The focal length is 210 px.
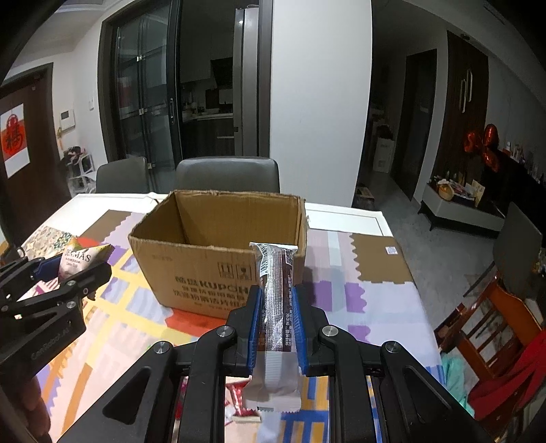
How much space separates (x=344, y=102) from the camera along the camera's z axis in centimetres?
103.1

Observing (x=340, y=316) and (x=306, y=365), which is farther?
(x=340, y=316)

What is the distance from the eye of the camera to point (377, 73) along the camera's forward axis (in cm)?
255.0

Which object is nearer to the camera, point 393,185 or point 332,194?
point 332,194

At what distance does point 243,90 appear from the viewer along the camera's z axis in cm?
123.0

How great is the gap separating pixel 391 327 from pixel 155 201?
0.77 meters

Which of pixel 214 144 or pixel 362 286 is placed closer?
pixel 362 286

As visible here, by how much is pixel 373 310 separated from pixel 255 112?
1362 mm

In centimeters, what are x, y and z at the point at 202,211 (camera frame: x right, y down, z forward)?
(-13.4, -4.2, 36.4)

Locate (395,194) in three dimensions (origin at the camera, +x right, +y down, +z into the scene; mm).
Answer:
(1620, -546, 2506)

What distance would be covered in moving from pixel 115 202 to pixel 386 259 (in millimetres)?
937

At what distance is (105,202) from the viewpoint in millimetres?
659

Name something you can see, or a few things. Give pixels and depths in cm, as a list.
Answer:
- cardboard box (218,269): 23.5 cm

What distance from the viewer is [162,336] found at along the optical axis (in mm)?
276

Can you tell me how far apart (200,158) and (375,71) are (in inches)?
148.42

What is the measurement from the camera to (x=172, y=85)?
3.674 ft

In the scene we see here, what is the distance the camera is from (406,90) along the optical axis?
2.14 m

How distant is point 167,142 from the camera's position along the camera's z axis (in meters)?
1.46
